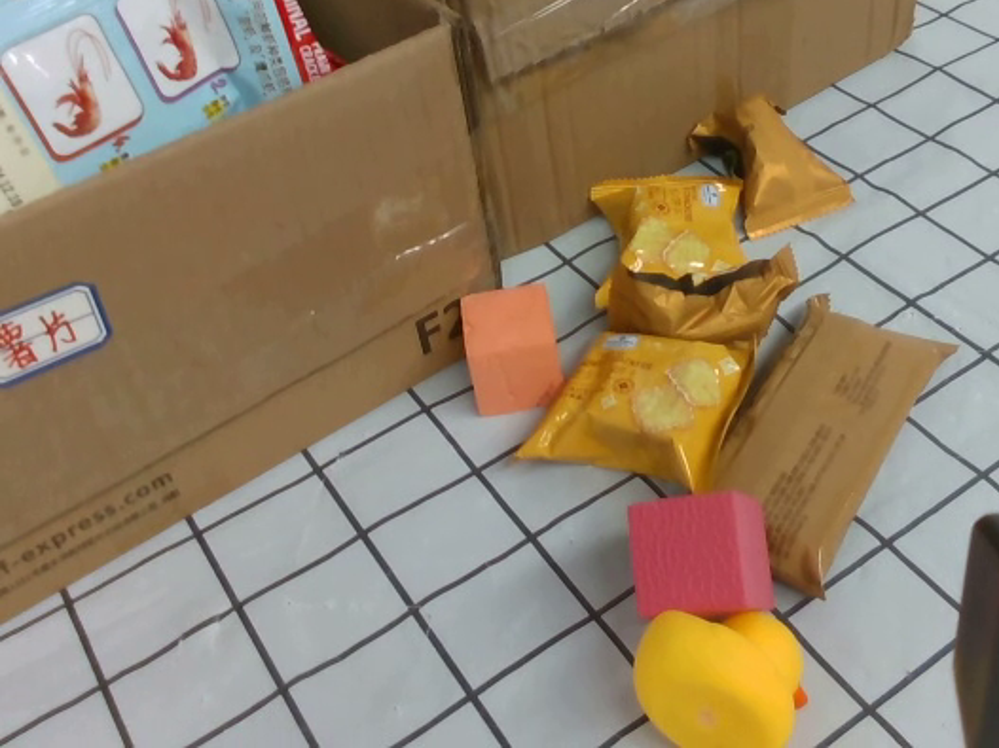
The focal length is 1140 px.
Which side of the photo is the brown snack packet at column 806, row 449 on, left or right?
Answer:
right
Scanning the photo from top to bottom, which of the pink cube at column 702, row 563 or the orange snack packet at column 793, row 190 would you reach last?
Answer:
the pink cube
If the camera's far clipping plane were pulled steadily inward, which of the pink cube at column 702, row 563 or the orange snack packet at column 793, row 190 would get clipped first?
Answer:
the orange snack packet
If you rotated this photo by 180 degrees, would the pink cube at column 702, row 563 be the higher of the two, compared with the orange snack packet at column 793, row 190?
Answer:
yes
